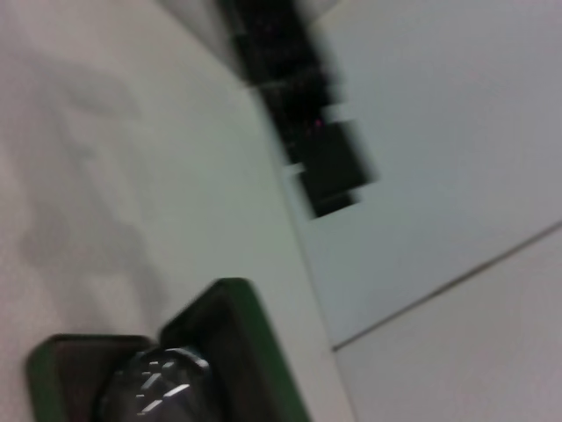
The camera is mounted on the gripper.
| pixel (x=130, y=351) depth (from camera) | 26.5cm. |
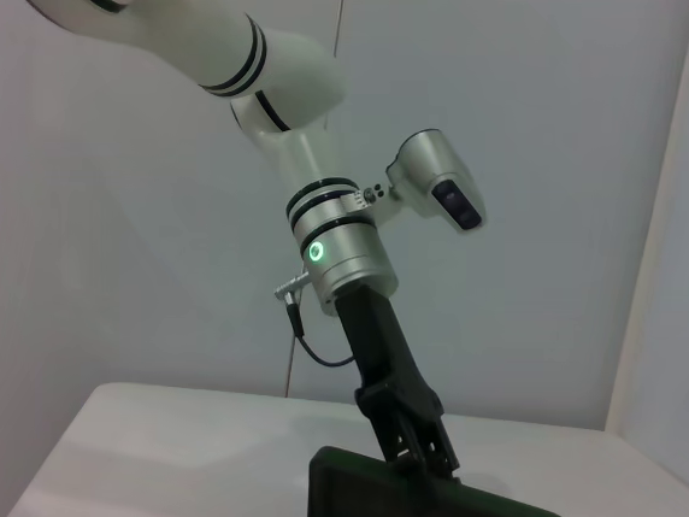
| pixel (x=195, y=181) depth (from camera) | 73.7cm. |
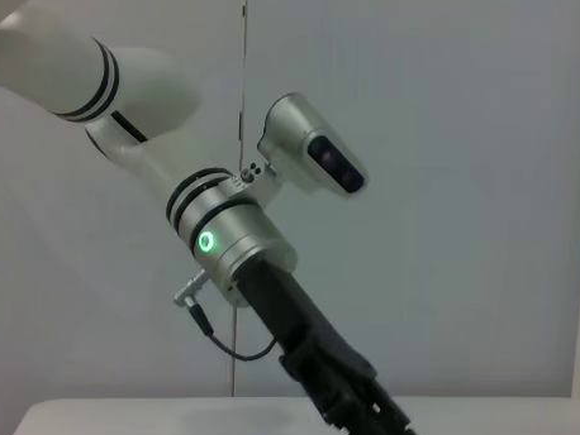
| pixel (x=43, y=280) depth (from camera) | 74.7cm. |
